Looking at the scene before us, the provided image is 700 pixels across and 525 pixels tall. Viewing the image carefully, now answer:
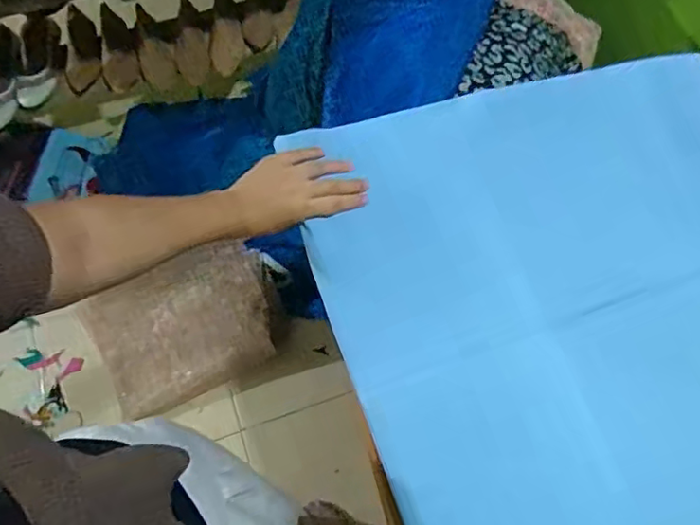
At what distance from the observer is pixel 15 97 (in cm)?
126.1

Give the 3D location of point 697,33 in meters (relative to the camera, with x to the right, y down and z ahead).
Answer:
(0.731, -0.480, 1.206)

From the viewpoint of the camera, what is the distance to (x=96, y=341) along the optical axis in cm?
130.4

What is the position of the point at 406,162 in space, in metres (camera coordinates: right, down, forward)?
(0.078, -0.136, 0.793)

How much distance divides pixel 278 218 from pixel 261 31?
0.930 metres

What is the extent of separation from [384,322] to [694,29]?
93.8cm

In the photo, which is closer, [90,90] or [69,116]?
[90,90]

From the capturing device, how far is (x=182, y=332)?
4.121ft

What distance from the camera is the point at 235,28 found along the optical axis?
137.5 cm

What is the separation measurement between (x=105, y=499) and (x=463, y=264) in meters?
0.638

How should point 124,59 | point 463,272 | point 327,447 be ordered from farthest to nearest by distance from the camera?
point 124,59
point 327,447
point 463,272

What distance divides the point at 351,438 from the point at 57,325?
2.288 ft

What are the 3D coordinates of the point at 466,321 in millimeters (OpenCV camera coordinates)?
(178, 91, 880)

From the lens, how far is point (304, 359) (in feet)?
4.169

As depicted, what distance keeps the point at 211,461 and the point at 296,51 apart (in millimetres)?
985

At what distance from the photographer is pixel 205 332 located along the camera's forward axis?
4.083ft

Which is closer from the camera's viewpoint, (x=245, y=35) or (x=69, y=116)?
(x=245, y=35)

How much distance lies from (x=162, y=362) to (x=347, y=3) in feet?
2.724

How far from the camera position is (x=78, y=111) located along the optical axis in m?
1.505

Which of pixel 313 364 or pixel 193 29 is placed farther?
pixel 193 29

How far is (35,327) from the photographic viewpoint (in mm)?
1292

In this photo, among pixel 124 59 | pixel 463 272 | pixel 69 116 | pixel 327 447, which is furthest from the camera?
pixel 69 116

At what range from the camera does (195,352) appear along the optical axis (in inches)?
48.79
